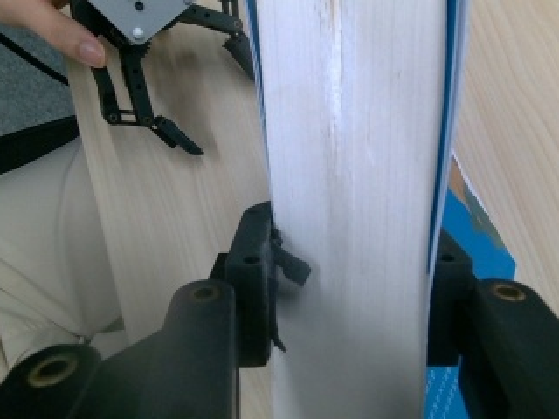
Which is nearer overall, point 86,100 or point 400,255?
point 400,255

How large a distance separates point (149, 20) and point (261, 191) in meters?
0.143

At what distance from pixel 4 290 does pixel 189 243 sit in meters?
0.194

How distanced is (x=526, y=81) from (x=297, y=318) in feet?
1.054

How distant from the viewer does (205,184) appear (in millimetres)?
313

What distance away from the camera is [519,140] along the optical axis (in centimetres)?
29.5

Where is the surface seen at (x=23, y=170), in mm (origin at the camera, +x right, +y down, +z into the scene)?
(-257, -40, 392)

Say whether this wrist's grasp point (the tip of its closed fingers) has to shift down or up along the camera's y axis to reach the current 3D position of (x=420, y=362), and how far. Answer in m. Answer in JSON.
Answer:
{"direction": "down", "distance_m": 0.027}

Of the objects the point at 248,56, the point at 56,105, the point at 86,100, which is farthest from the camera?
the point at 56,105

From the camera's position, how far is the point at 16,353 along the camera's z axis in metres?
0.346

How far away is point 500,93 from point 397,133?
11.51 inches

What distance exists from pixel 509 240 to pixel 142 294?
0.287 m

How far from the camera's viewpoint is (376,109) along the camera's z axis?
0.234 feet

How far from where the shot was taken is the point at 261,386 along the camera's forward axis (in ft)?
0.923

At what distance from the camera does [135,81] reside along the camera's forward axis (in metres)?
0.263

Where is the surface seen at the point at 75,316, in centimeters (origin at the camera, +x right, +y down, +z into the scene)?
(-20.2, 10.7, 38.6)

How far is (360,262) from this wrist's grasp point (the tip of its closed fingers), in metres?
0.033

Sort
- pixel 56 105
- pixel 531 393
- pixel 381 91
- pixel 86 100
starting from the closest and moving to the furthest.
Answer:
pixel 531 393, pixel 381 91, pixel 86 100, pixel 56 105

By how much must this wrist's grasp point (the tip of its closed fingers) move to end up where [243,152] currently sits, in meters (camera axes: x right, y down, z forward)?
(-0.044, -0.054, 0.206)

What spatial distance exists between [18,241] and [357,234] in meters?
0.382

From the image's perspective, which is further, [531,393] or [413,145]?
[413,145]

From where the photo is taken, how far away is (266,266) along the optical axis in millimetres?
79

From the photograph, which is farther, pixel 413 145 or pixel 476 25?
pixel 476 25

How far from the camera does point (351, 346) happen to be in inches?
3.31

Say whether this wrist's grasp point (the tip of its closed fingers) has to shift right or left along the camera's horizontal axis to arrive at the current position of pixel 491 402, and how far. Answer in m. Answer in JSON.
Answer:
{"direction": "right", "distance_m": 0.021}

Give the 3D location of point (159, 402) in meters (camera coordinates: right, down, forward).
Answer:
(-0.015, 0.024, 0.048)

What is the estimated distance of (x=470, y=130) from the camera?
0.982ft
